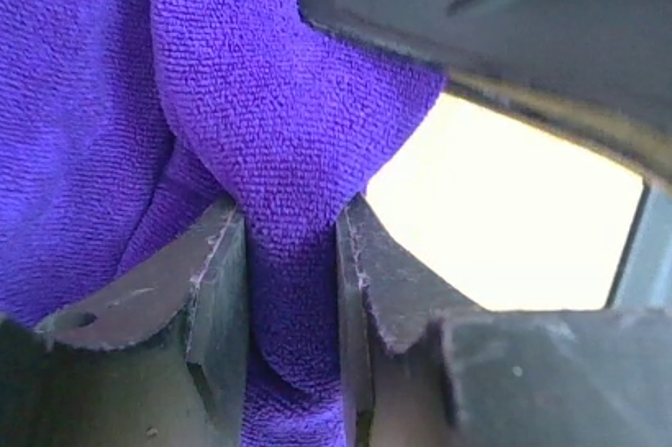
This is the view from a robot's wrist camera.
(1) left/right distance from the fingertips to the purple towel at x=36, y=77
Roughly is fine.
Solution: left: 5 cm
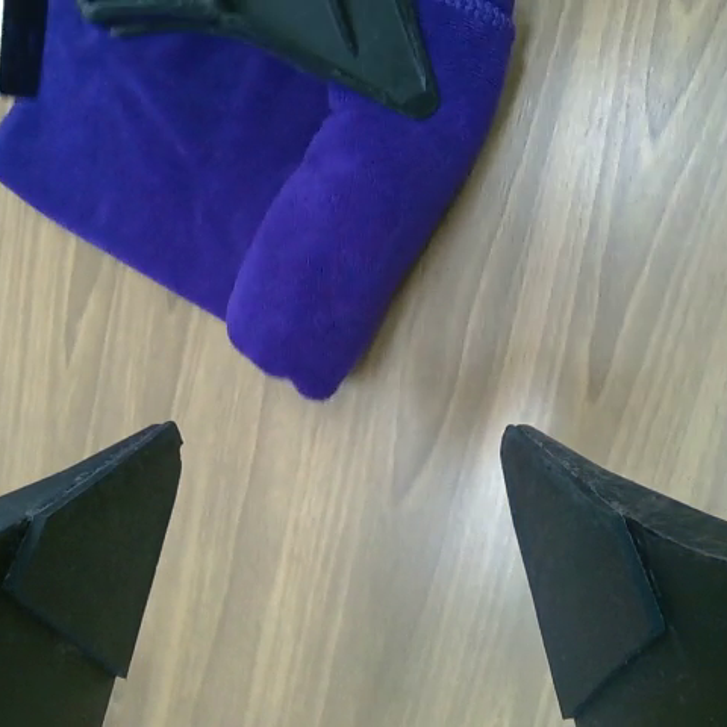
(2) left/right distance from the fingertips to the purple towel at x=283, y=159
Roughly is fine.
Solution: left: 3 cm
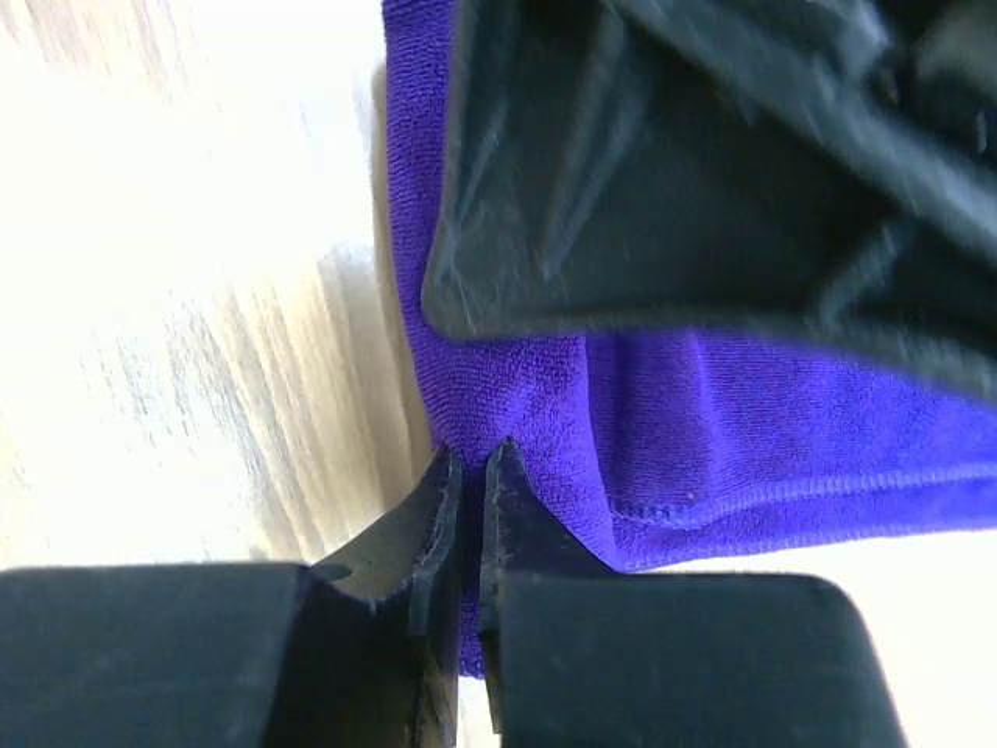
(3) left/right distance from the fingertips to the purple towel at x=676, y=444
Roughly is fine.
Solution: right: 5 cm
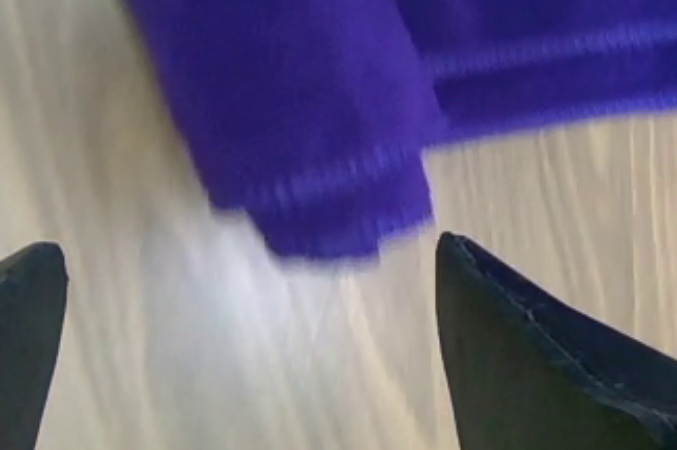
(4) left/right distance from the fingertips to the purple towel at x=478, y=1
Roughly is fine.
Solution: right: 6 cm
